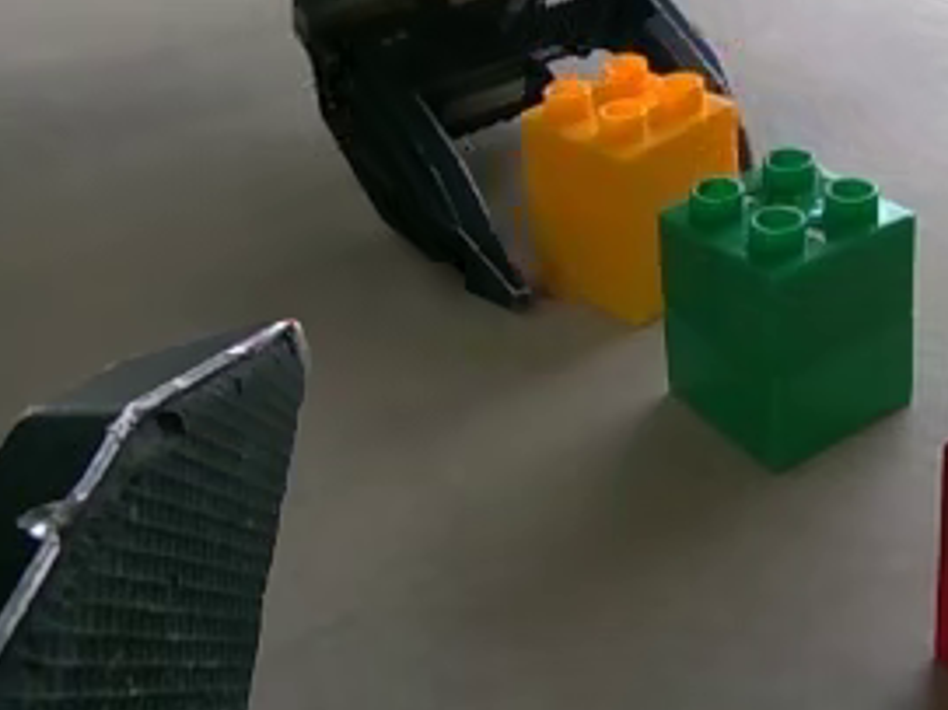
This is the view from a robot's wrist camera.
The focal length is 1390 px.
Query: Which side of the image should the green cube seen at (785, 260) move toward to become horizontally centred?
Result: Left
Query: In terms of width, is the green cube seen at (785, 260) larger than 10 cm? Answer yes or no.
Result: No
